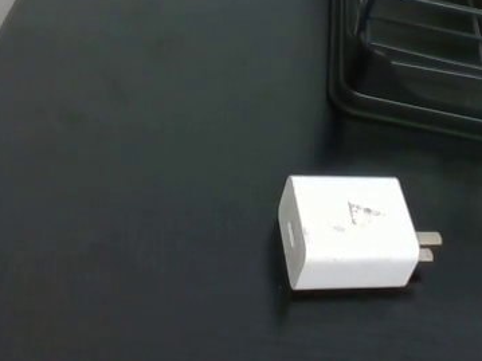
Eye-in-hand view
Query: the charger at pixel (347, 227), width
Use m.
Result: Around 0.050 meters
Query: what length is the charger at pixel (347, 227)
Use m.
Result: Around 0.073 meters
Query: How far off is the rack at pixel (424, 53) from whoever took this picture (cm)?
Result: Around 49.7 centimeters
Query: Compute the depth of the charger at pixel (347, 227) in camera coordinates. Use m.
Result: Around 0.355 meters
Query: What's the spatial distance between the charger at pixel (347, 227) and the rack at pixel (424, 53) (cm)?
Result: Around 17.1 centimeters
